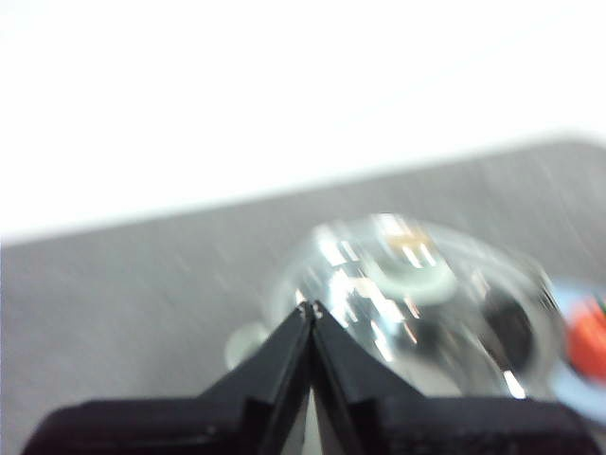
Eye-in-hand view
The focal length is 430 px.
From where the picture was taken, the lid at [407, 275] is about 12.9 inches away.
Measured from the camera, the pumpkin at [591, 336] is 16.9 inches away.
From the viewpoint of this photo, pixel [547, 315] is 13.6 inches away.
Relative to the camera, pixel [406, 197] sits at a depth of 32.2 inches.
